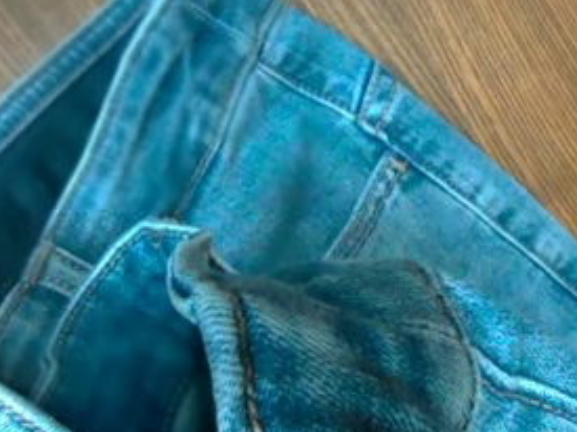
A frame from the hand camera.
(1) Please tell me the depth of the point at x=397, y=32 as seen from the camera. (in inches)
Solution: ~10.3 in
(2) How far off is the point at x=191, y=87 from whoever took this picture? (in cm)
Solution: ~25.1 cm
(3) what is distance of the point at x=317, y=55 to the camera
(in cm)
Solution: ~25.7 cm
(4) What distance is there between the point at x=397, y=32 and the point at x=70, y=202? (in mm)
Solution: ~133 mm
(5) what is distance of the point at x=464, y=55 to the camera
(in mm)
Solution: ~264 mm
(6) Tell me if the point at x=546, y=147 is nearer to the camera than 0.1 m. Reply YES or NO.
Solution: NO
